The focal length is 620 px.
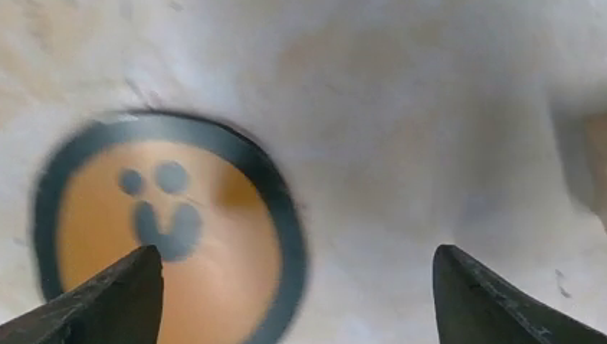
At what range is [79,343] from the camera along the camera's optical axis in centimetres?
9.2

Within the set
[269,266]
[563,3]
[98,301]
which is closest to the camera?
[98,301]

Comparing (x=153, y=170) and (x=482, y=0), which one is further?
(x=153, y=170)

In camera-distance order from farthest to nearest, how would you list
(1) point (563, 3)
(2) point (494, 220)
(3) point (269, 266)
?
1. (3) point (269, 266)
2. (2) point (494, 220)
3. (1) point (563, 3)

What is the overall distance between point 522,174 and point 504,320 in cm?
5.7

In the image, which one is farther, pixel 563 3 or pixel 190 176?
pixel 190 176

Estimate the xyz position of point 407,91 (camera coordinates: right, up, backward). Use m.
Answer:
(0.024, 0.019, -0.145)

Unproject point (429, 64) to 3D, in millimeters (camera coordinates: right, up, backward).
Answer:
(29, 25, -141)

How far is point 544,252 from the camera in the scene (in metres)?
0.150

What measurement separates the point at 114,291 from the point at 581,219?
0.106m

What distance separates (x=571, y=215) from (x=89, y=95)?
0.126 m

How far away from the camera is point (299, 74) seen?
15.0 cm

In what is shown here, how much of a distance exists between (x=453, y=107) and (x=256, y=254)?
66 mm

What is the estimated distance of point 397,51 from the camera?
0.466ft

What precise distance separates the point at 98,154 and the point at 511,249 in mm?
112

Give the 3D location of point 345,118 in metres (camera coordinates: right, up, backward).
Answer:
(0.010, 0.013, -0.151)

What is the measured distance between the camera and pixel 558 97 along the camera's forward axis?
0.449ft

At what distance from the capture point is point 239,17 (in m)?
0.148

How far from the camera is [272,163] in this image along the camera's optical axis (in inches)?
6.29

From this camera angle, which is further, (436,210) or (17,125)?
(17,125)

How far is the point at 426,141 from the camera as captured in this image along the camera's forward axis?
0.485 ft

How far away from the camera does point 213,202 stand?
0.168 metres

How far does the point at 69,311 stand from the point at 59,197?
0.290 ft
